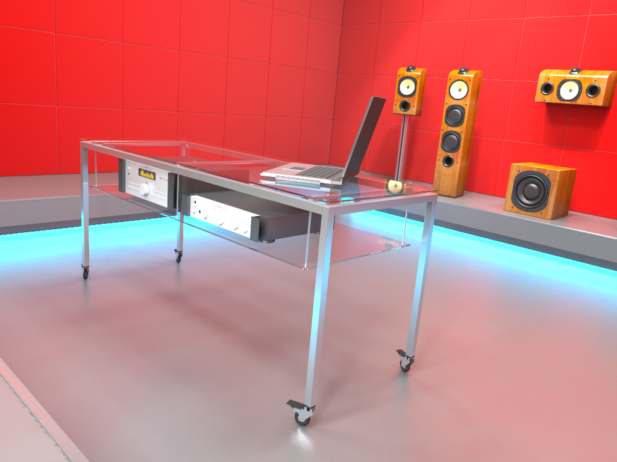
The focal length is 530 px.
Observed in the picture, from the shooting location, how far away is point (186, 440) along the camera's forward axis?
1.49 meters

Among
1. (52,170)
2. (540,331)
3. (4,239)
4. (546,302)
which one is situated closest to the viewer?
(540,331)

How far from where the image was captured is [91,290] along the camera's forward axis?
2.49 m

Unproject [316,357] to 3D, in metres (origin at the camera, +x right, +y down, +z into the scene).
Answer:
(0.02, 0.36, 1.53)

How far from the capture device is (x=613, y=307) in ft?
9.46

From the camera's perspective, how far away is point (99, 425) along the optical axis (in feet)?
4.98

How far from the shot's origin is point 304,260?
63.1 inches

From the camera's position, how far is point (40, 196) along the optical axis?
126 inches

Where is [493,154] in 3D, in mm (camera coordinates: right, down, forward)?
(1635, -675, 4731)

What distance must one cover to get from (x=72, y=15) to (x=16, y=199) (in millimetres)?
1536

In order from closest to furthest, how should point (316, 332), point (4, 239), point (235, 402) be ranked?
point (316, 332)
point (235, 402)
point (4, 239)

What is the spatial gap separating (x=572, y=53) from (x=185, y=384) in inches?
155

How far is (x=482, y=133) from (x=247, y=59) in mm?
2246

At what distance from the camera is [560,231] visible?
3.64 m

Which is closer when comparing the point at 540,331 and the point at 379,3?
the point at 540,331

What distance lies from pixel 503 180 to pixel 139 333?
3.62m

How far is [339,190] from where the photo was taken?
1.60 meters

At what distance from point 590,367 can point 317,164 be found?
417 cm

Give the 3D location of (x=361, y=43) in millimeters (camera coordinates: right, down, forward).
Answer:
(557, -1967, 5582)

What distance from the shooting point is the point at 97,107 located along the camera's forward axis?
408 centimetres

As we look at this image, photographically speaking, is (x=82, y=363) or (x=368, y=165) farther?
(x=368, y=165)

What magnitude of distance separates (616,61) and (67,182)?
13.4ft
